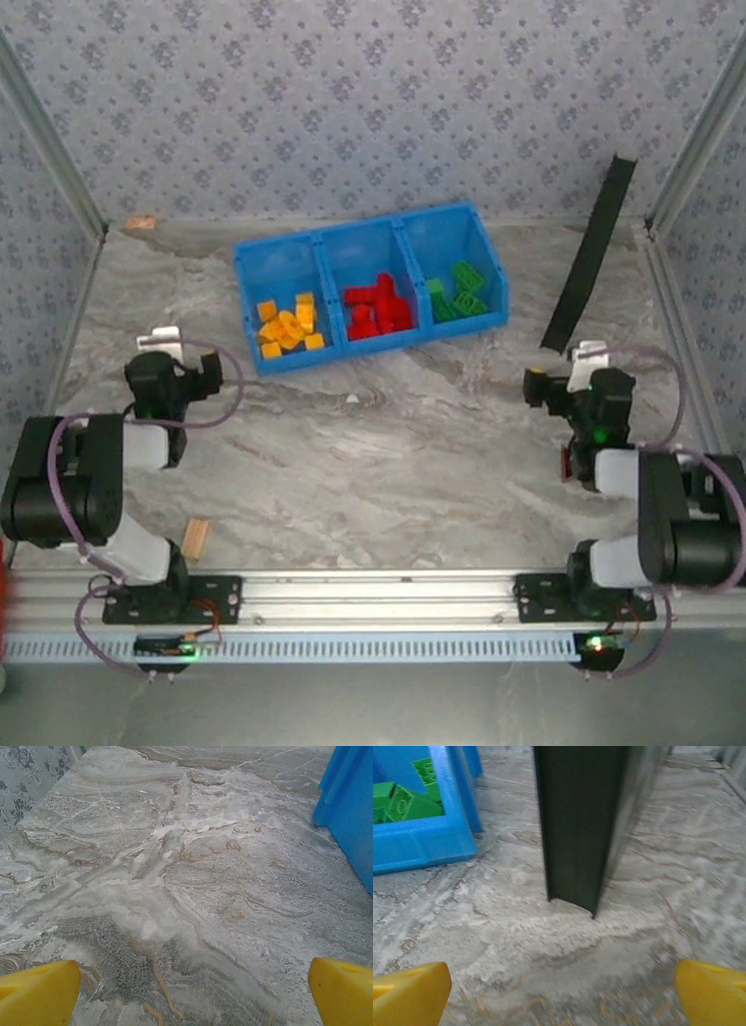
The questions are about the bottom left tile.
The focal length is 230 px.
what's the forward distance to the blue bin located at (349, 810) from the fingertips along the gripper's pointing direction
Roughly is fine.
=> 13 cm
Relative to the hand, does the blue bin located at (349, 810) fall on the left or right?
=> right
